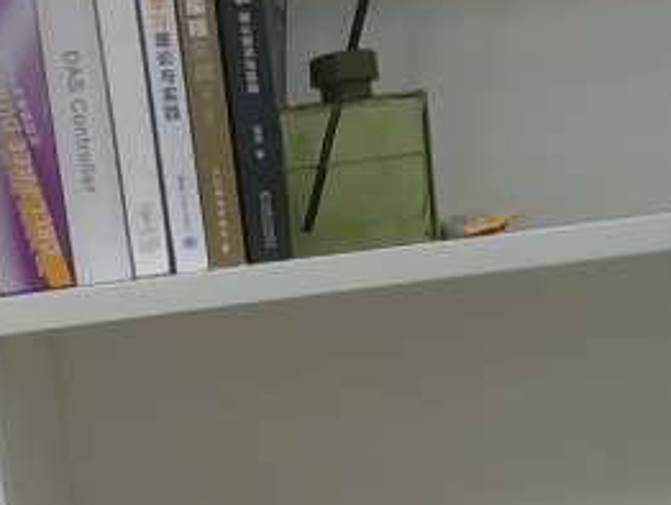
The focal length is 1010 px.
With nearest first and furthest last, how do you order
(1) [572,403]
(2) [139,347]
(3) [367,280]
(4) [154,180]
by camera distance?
(3) [367,280] < (4) [154,180] < (2) [139,347] < (1) [572,403]

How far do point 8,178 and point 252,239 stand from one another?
0.134m

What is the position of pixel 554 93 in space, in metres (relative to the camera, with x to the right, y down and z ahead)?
(0.154, -0.111, 0.766)

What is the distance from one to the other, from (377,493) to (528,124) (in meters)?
0.289

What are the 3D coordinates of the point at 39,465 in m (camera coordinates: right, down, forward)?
(-0.180, 0.128, 0.588)

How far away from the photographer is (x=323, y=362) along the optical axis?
29.04 inches

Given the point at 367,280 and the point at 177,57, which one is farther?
the point at 177,57

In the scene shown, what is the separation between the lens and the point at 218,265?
54.2cm

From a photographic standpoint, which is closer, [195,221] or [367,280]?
[367,280]

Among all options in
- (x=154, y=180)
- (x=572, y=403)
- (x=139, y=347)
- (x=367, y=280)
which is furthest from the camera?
(x=572, y=403)

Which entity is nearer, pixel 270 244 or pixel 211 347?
pixel 270 244

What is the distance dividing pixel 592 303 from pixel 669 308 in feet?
0.191

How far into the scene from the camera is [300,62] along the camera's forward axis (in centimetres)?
74.0

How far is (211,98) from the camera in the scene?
543 mm

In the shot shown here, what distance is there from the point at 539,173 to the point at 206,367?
0.279 meters

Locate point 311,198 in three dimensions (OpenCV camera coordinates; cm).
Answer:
(-1.6, -3.1, 61.6)

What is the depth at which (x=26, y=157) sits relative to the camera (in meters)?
0.535

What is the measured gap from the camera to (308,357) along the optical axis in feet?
2.415

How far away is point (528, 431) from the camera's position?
75.9 cm

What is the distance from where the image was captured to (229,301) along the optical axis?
492mm

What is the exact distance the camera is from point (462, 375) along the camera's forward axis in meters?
0.753

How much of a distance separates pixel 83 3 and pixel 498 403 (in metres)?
0.412

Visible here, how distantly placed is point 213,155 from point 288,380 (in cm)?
24.2
